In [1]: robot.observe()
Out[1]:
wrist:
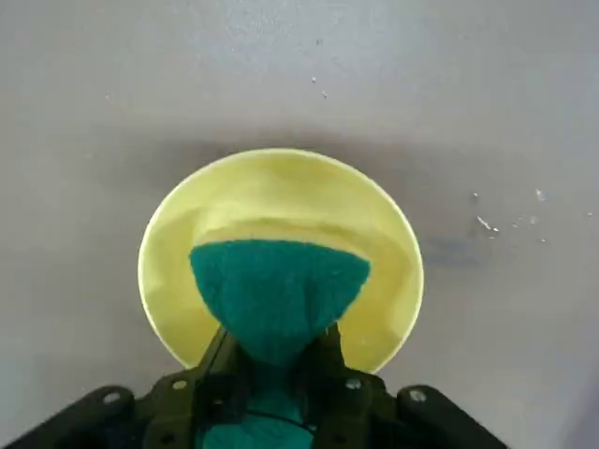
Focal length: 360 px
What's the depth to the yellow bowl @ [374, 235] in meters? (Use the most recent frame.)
0.16

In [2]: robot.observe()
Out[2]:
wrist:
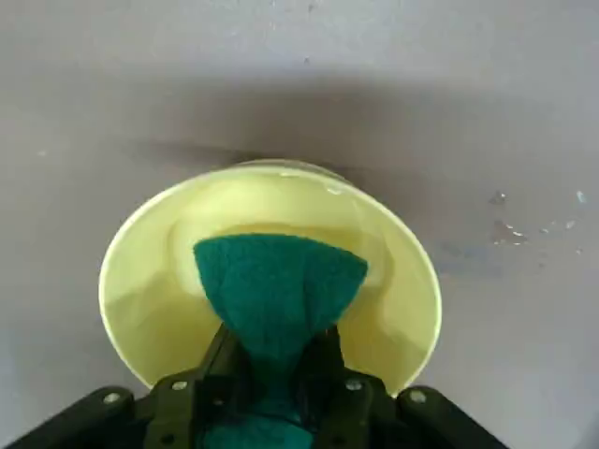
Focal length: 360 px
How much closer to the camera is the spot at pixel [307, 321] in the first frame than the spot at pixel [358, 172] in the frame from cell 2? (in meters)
0.03

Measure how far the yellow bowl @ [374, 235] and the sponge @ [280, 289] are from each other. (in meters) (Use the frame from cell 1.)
0.05

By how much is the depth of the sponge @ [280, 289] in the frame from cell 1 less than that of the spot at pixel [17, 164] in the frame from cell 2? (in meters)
0.03

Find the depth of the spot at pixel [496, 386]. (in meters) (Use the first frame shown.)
0.22

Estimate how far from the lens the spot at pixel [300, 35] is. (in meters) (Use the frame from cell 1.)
0.16

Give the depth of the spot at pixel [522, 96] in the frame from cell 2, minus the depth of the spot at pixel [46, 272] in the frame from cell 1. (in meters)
-0.06

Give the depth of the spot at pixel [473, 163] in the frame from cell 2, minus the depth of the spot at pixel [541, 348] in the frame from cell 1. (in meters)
-0.07

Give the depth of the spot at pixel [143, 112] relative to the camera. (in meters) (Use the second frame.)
0.14

